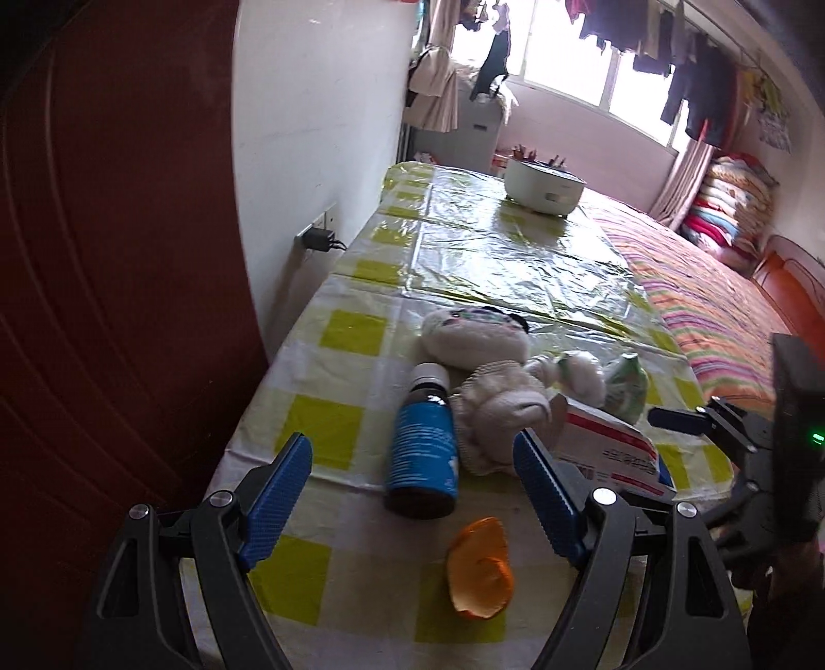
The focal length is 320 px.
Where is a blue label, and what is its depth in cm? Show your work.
Location: (424, 444)
Opposite edges: (392, 443), (455, 451)
Span in pixels = sqrt((455 - 392)^2 + (451 - 443)^2) = 64 px
True span ≈ 3.7 cm
Depth = focal length * true span / span in pixels = 320 * 3.7 / 64 = 18.5 cm
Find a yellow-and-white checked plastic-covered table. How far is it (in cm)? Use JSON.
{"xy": [361, 413], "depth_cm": 23.0}
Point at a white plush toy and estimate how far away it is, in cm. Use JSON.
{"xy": [474, 342], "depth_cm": 24.4}
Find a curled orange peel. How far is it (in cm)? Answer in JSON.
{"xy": [481, 567], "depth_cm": 13.8}
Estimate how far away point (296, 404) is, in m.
0.224
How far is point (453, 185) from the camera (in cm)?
72.3
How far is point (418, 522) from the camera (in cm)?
17.7
